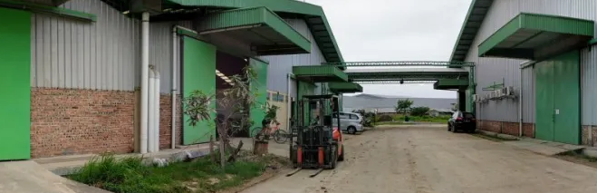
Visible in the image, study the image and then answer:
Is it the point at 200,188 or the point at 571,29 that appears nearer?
the point at 200,188

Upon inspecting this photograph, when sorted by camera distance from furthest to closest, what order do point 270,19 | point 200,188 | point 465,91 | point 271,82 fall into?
point 465,91 → point 271,82 → point 270,19 → point 200,188

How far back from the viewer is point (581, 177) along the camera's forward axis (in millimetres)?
10582

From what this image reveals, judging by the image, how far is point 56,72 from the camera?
10005mm

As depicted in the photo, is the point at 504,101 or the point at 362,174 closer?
the point at 362,174

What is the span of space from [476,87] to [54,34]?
32696 millimetres

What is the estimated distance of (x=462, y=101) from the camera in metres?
54.3

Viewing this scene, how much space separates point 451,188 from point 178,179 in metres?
5.41

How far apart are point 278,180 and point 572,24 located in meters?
11.4

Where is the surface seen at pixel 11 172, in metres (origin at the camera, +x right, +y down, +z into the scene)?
(-5.08, 1.35, 8.05)

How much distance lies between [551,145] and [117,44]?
15093 mm

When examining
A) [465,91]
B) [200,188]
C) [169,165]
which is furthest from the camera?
[465,91]

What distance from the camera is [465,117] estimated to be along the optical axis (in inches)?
1277

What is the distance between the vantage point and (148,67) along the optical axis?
1153 cm

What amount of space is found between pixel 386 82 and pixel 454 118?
15.7 metres

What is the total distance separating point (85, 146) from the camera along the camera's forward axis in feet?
34.3

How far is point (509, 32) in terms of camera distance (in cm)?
1592

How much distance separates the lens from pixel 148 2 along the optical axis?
11.5m

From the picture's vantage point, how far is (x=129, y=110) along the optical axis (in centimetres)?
1146

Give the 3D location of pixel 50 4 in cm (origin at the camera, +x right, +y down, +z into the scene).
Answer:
(-521, -192, 972)

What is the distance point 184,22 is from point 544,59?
14.4 metres

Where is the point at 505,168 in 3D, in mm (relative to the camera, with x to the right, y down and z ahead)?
(5262, 1838, 12018)

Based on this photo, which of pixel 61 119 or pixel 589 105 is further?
pixel 589 105
